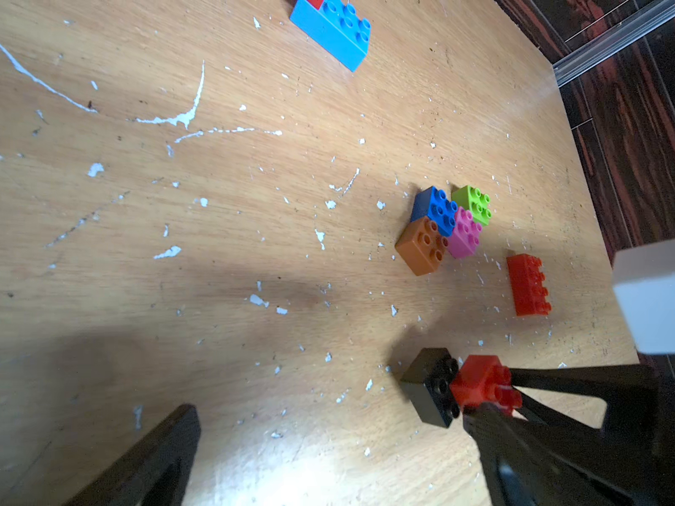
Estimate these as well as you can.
Query: Which way in the image should the gripper move, vertically, to back off from the green brick at <468, 195>? Select up or down.
A) down
B) up
Result: A
Query: Horizontally, is the gripper to the left or right of the blue brick at <431, 204> in the frame?
A) right
B) left
Result: B
Query: Which way in the frame, right or left, does the pink brick at <465, 241> need to be nudged to align with the gripper?
A) left
B) right
Result: A
Query: Moving right, would the gripper be retreating from the green brick at <468, 195>?
A) Yes
B) No
Result: B
Query: What's the sideways direction that gets the gripper clear of the orange brick at <420, 246>?
A) left
B) right
Result: A
